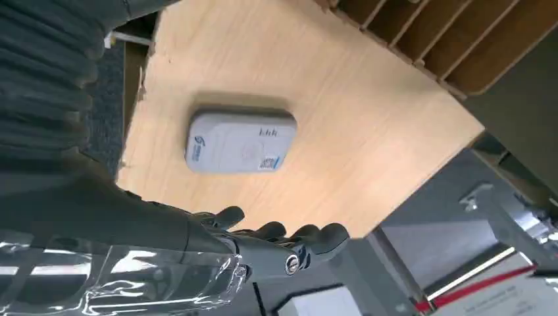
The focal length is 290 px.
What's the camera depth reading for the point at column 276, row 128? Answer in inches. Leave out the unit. 13.2
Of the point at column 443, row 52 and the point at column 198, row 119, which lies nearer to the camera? point at column 443, row 52
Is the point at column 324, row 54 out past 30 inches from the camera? no
